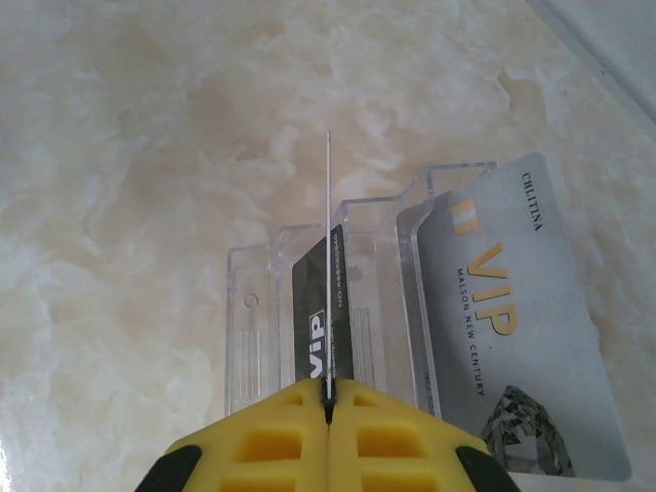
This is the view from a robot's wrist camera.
I need the width of the silver VIP card near <523, 383>. I need it in cm.
Answer:
4.5 centimetres.
Could you figure out which of the silver VIP card near <523, 383> and the dark grey credit card near <309, 272> is farther away?
Answer:
The dark grey credit card.
I need the length of the silver VIP card near <523, 383>. I need it in cm.
Answer:
8.2 centimetres.
How far off is the dark grey credit card near <309, 272> from the silver VIP card near <523, 383> in cm?
Answer:
9.0 centimetres.
